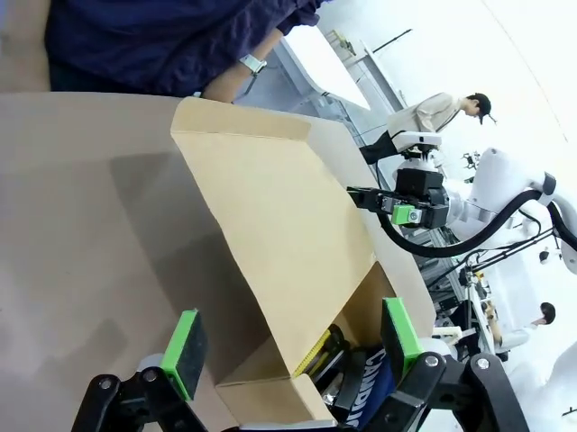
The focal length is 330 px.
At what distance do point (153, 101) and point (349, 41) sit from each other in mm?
3713

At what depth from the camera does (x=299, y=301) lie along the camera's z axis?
9.29 inches

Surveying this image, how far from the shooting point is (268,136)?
31.9 cm

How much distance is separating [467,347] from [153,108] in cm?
292.7

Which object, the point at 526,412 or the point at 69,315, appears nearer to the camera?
the point at 69,315

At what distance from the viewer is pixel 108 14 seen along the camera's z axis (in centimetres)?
25.0

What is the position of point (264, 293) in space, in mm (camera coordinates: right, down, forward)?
(-16, 47, 207)

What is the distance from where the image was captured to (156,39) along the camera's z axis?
0.309 m

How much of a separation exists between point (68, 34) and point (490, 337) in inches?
114.29

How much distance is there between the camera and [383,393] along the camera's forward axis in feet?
0.949

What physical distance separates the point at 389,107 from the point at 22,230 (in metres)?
3.389

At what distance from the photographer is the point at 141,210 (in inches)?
10.27

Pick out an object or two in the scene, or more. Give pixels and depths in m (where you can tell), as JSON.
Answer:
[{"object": "yellow knife", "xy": [313, 355]}, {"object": "pouch", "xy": [369, 396], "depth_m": 0.293}, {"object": "black stapler", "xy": [338, 347], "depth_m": 0.365}]

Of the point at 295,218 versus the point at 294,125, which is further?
the point at 294,125

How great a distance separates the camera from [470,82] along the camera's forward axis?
306.8 cm

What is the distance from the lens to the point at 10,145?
6.98 inches

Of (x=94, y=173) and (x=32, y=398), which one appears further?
(x=94, y=173)

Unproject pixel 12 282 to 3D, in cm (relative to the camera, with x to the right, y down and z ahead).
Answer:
(-17.7, 3.9, 15.2)
